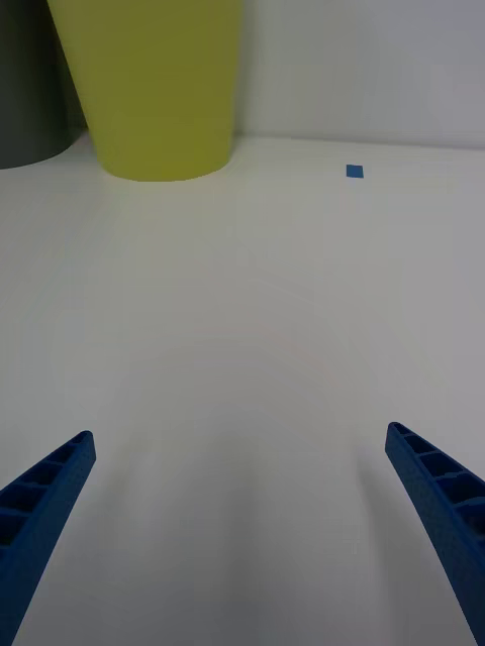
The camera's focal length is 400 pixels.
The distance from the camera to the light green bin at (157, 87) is 14.2 inches.
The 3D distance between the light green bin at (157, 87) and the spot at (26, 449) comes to 13.0 inches.
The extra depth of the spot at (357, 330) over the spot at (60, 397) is 1.7 inches.
